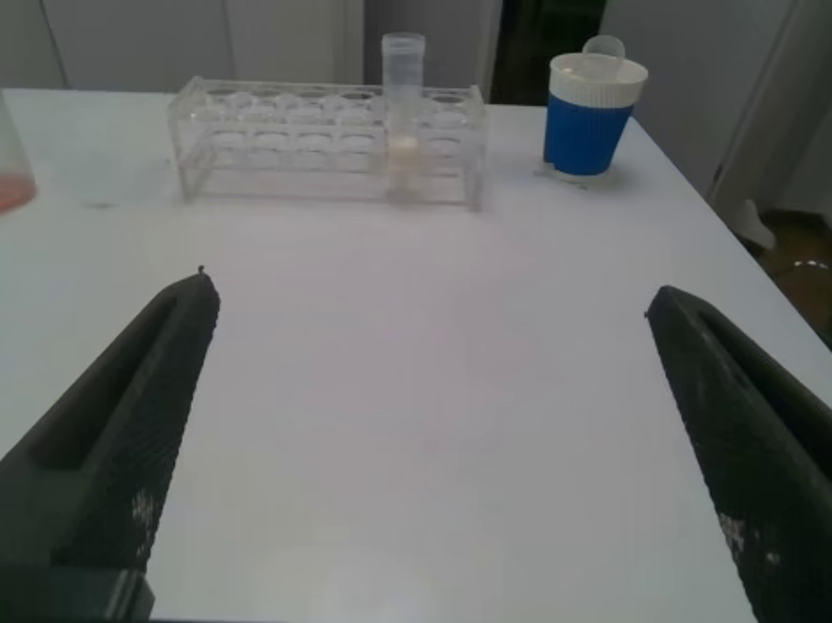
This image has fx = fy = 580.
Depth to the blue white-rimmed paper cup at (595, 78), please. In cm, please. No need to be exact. 46cm
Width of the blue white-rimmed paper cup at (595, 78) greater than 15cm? no
